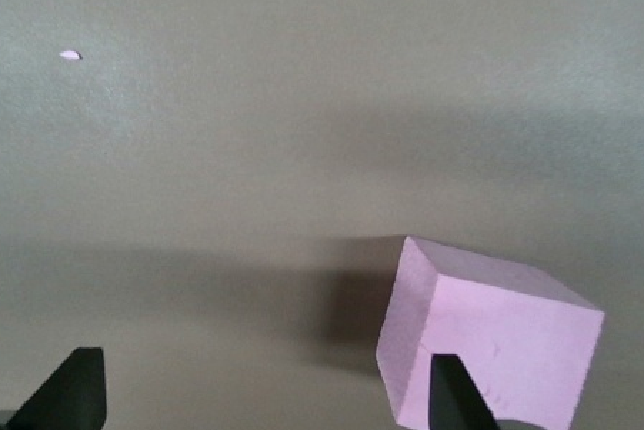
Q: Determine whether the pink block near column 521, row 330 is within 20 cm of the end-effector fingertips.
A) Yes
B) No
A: A
